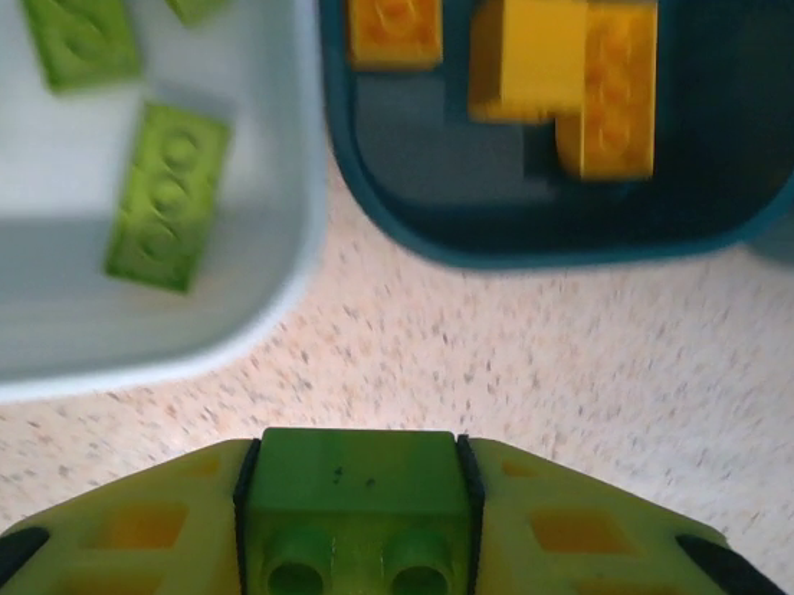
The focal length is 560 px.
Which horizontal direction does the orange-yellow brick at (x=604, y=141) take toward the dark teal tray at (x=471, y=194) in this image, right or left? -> Left
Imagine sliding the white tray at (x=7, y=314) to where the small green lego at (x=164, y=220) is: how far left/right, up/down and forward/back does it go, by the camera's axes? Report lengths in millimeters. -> Right: 60 millimeters, up: 34 millimeters, back: 5 millimeters
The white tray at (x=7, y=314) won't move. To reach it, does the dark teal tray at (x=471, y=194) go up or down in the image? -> Down
